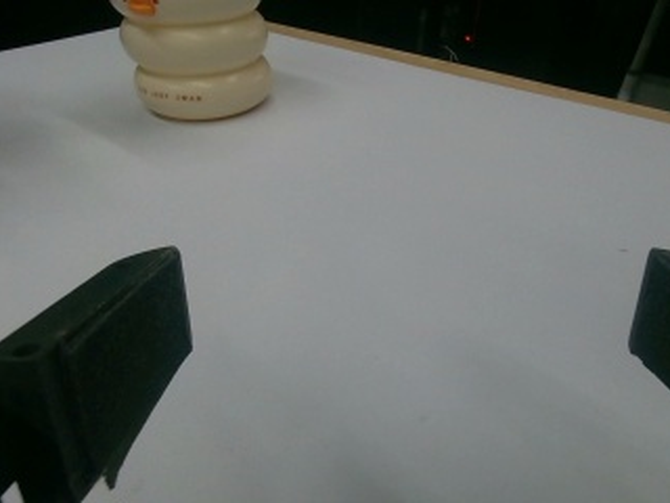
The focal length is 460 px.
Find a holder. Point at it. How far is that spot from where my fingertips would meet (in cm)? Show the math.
Where the fingertips would meet: pixel (407, 277), depth ≈ 11.2 cm
Holder: pixel (199, 57), depth ≈ 30.1 cm
Forward = object depth − fingertip depth = 30.1 − 11.2 = 18.9 cm
Right of the fingertips ≈ -12.3 cm
Down from the fingertips ≈ -13.5 cm
Total distance = √(forward² + right² + down²) = √(18.9² + (-12.3)² + (-13.5)²) = 26.3 cm
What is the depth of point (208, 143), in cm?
30.5
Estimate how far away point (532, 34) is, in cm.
159.9
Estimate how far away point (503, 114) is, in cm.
35.7
